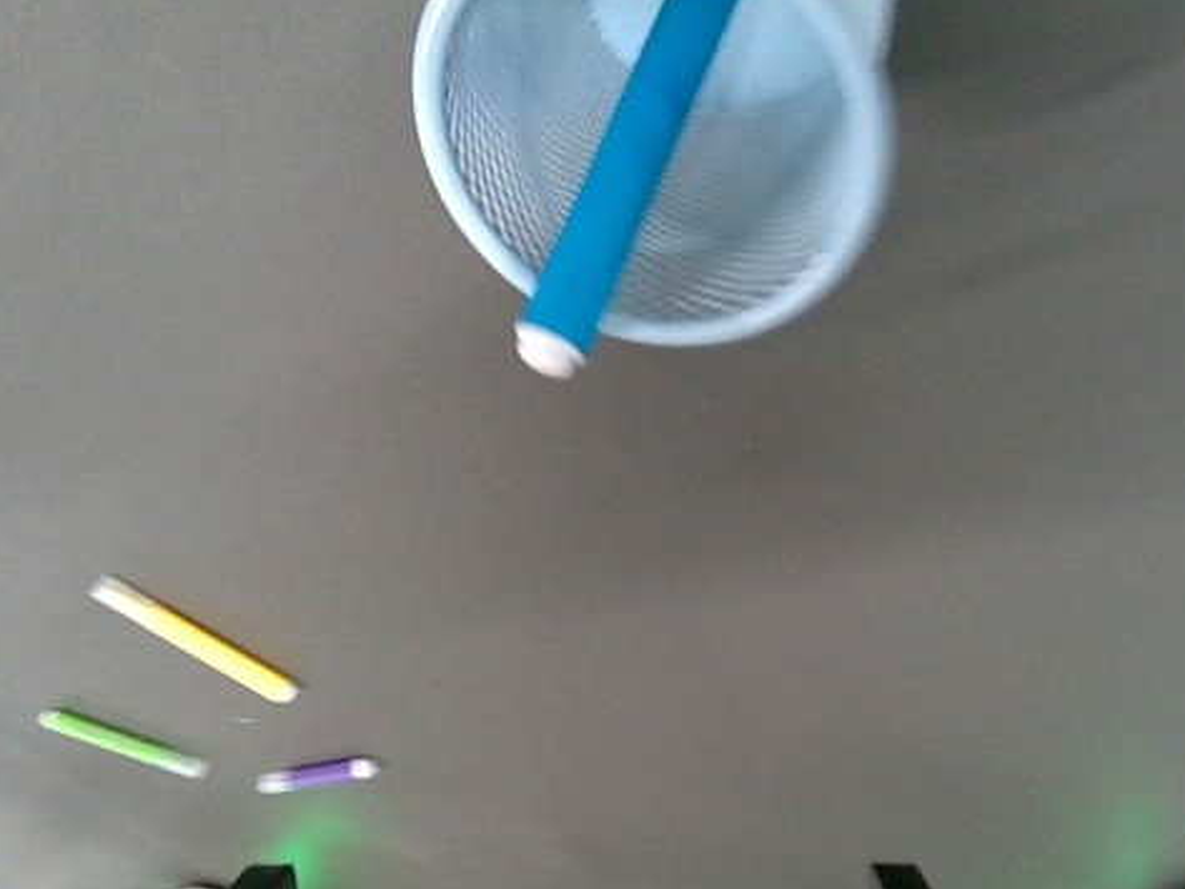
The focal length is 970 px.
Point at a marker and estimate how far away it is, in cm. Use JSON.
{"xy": [111, 592], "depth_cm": 58.1}
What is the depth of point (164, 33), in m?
0.298
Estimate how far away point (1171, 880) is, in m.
0.537
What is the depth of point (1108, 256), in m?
0.276
